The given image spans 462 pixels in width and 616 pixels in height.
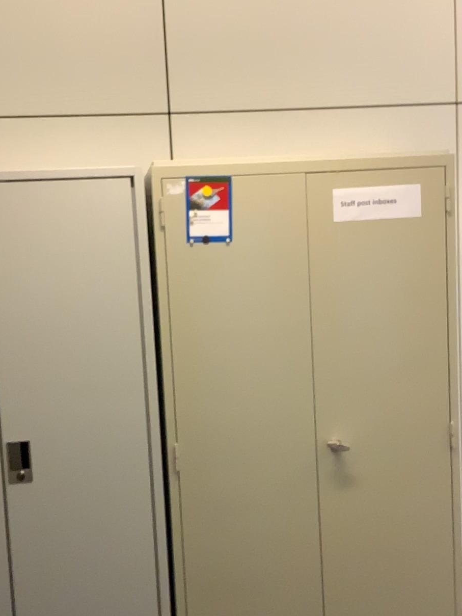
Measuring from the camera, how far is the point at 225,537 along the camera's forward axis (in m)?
2.69

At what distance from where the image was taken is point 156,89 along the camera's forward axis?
3071mm

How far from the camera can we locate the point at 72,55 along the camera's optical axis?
301 centimetres

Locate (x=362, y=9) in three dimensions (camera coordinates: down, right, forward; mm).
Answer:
(-1133, 501, 3168)

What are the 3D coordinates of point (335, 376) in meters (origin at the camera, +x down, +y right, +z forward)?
(0.23, 0.35, 2.71)

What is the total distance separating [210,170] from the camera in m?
2.63

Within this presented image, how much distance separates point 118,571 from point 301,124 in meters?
1.77

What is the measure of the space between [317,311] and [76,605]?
48.5 inches

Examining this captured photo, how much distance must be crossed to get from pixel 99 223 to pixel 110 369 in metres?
0.45

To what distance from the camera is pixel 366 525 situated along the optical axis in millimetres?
2760

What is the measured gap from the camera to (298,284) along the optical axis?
2.68m

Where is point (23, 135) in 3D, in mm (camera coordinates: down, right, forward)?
(-627, -758, 2995)

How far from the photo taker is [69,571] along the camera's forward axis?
102 inches

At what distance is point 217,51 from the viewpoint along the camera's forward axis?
310 centimetres

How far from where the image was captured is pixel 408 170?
2.71m

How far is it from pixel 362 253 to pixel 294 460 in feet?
2.36
